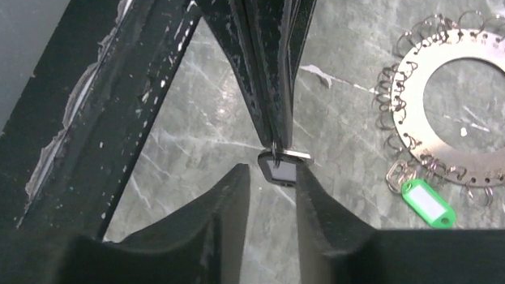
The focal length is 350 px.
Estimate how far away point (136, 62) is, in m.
0.316
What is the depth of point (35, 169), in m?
0.295
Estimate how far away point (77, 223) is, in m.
0.288
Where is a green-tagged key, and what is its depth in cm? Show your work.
Location: (421, 196)
Opposite edges: (418, 214), (438, 194)
Apparent span = sqrt((438 - 418)^2 + (214 - 194)^2) = 28 px
Actual span: about 2.3 cm
Distance from the camera = focal length * actual span / apparent span = 350 * 2.3 / 28 = 28.7 cm
